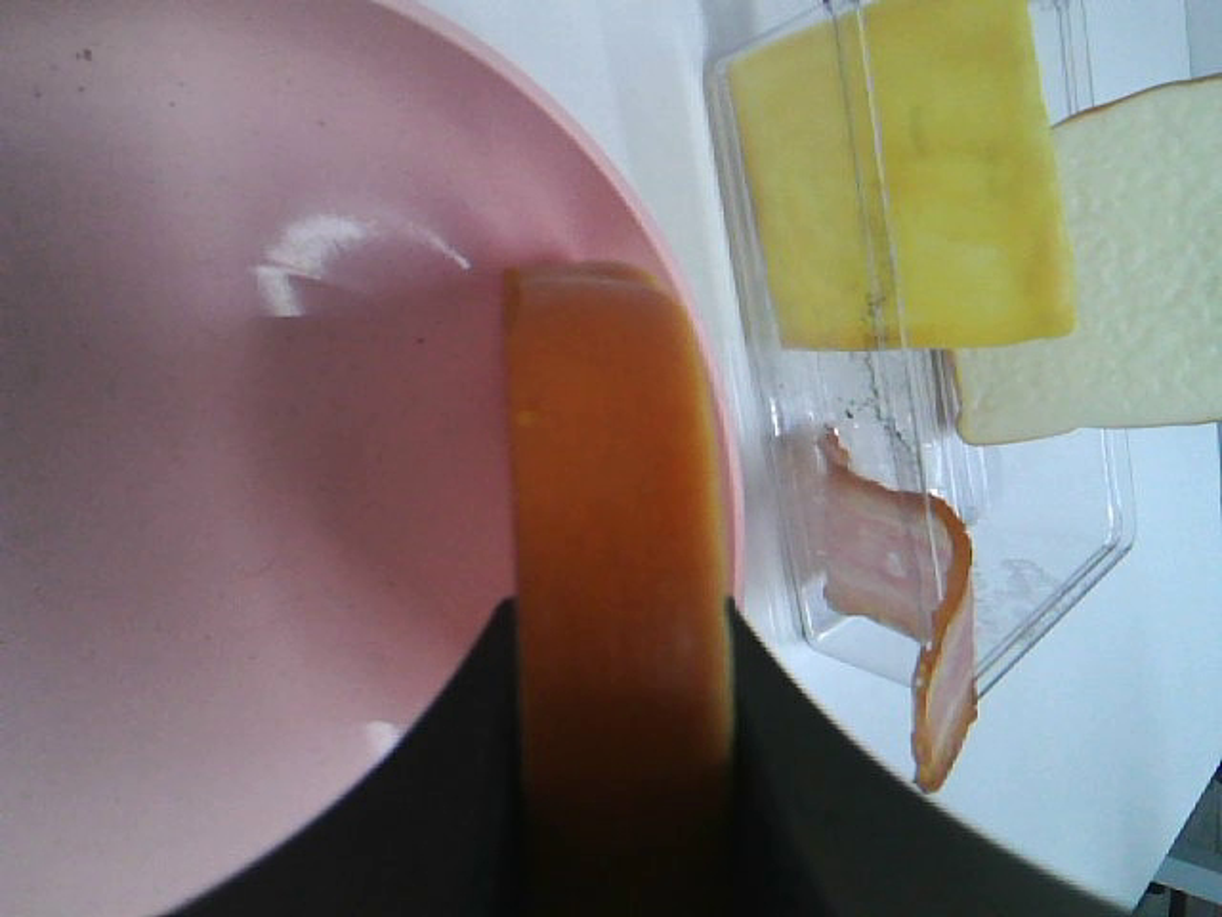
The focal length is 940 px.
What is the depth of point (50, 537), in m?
0.149
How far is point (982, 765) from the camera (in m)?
0.373
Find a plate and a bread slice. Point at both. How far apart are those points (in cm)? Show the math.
Plate: pixel (273, 201), depth ≈ 17.0 cm
Bread slice: pixel (1138, 161), depth ≈ 28.7 cm
Gap across the image ≈ 22.3 cm
Depth gap = 28.7 − 17.0 = 11.7 cm
Total distance = √(gap across the image² + depth gap²) = √(22.3² + 11.7²) = 25.2 cm
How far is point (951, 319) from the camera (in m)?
0.224
